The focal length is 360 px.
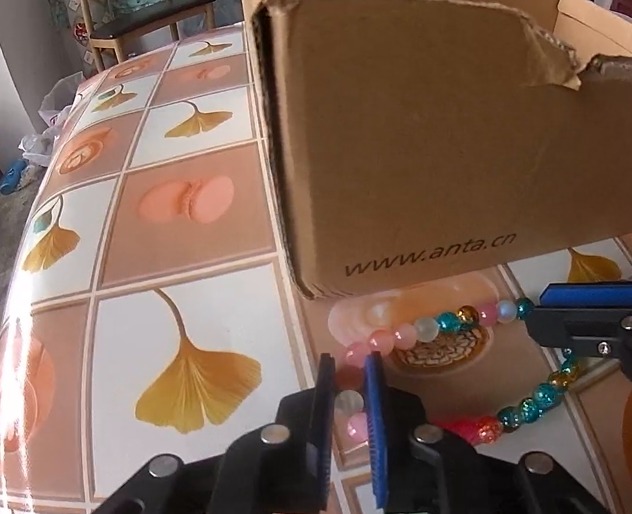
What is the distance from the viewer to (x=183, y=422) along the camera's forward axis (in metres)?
0.12

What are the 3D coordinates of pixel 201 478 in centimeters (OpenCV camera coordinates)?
(-2.8, 5.1, 6.9)

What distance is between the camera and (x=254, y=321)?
0.466 feet

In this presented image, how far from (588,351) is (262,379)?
113mm

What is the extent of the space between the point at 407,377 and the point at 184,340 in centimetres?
9.0

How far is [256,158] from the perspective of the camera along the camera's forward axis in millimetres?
211

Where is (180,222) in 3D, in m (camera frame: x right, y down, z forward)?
(-0.072, -0.019, 0.181)

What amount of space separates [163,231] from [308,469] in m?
0.15

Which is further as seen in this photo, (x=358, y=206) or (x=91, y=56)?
(x=91, y=56)

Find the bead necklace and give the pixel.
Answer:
(452,322)

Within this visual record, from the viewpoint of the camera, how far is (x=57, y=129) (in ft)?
3.42

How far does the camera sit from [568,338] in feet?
0.29

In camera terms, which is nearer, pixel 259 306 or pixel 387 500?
pixel 387 500

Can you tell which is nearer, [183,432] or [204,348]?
[183,432]

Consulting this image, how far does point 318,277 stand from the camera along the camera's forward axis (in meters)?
0.12

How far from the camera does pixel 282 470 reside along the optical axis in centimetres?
7.1

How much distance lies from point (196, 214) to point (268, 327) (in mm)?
80

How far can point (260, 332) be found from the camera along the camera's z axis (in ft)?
0.46

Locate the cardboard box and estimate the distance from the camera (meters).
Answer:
(461, 133), 0.080 meters
